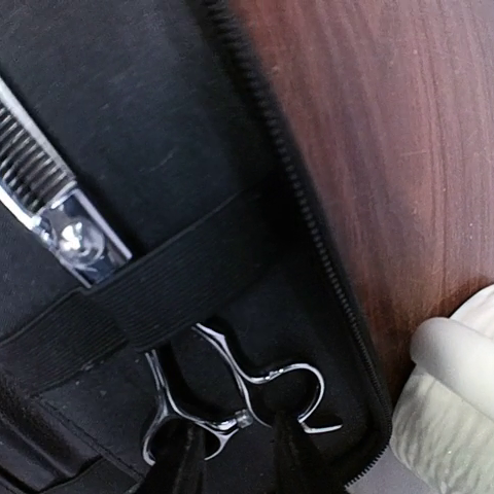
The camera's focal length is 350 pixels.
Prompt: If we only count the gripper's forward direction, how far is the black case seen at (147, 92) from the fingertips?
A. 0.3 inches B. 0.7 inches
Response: B.

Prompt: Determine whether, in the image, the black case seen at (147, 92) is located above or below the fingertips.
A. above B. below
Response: A.

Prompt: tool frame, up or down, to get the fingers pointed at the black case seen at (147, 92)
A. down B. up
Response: B.

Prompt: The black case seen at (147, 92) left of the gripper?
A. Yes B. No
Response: A.

